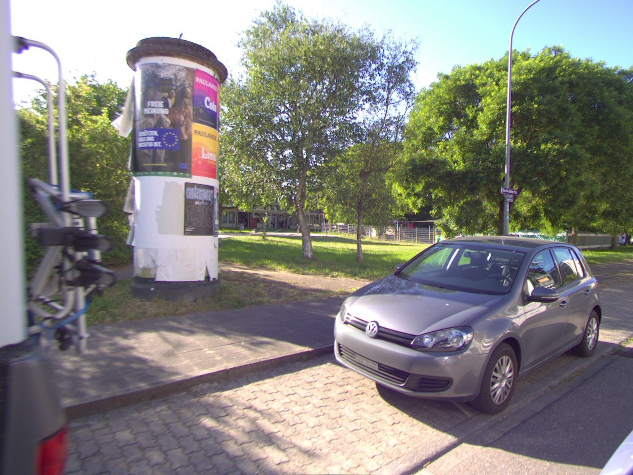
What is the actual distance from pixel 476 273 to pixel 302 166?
7651 mm

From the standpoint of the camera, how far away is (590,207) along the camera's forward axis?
17295mm

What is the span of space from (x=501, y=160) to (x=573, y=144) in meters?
2.23

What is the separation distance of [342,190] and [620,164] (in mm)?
10360

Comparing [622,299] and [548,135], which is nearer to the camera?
[622,299]

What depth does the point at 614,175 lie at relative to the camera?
14.9 m

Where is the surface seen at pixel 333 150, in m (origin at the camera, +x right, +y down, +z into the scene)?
(0.50, -2.32, 10.82)

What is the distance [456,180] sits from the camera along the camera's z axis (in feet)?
47.3

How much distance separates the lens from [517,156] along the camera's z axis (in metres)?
13.2

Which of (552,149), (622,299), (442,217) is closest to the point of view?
(622,299)

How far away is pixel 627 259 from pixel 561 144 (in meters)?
11.8

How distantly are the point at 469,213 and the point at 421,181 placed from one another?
2.30m

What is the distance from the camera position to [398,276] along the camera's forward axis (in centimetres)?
457

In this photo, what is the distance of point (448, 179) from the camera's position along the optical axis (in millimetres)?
14573

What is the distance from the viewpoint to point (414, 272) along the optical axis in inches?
189

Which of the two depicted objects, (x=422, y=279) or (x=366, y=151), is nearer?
(x=422, y=279)

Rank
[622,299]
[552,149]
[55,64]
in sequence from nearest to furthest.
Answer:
[55,64] → [622,299] → [552,149]

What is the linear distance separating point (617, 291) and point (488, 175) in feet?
16.7

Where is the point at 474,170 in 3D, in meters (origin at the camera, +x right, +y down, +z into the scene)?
(5.66, -2.30, 13.70)

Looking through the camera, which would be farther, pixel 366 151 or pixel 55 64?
pixel 366 151

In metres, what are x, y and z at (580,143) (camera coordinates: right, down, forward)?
(9.08, -3.10, 13.06)

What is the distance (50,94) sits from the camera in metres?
2.04

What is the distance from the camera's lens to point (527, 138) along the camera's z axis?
14.4 m
